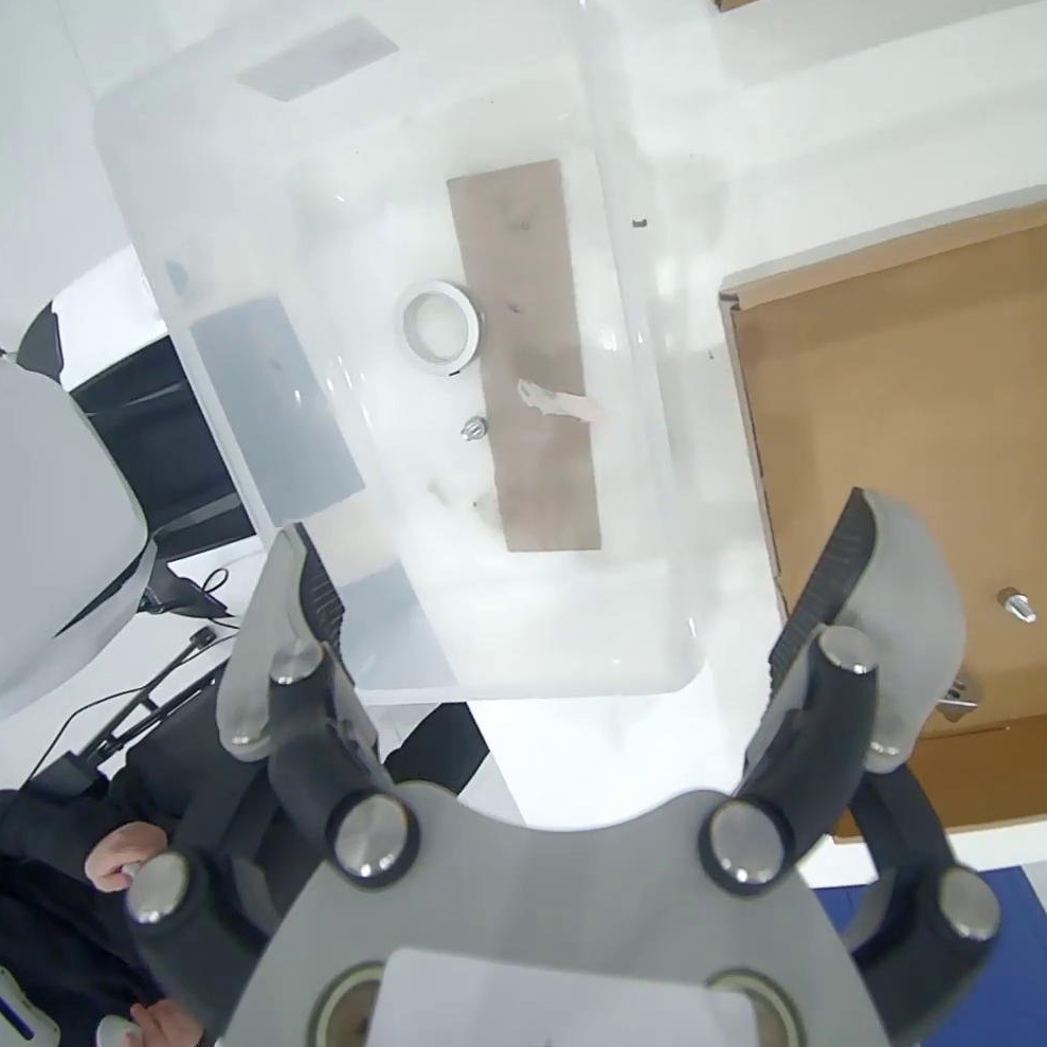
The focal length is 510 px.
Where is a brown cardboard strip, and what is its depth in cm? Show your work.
Location: (506, 214)
Endpoints: (503, 170), (550, 550)
Apparent span = √((550 − 503)² + (550 − 170)²) = 383 px
Actual span ≈ 21.3 cm
Depth = focal length × actual span / apparent span = 510 × 21.3 / 383 = 28.4 cm
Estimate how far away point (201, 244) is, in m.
0.217
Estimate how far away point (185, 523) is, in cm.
82.4
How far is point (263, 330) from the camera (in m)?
0.252
